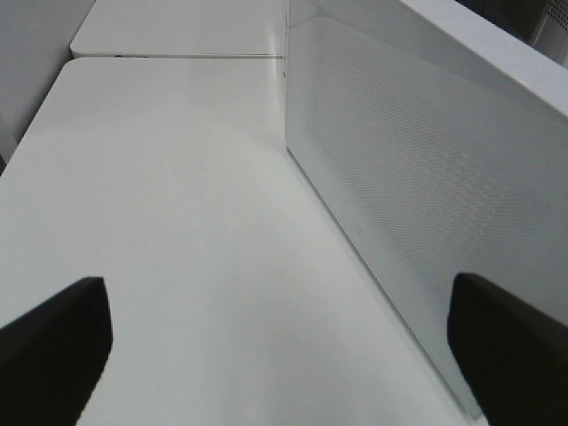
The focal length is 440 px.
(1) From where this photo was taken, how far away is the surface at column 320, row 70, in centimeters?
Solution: About 40.4 cm.
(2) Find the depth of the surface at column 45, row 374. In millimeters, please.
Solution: About 90 mm.
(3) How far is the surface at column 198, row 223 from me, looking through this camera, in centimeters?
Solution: About 47.6 cm.
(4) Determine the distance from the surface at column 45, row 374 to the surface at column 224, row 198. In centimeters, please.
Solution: About 41.3 cm.
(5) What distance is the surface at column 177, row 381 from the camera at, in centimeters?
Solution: About 36.1 cm.
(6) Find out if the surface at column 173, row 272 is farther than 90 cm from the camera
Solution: No.
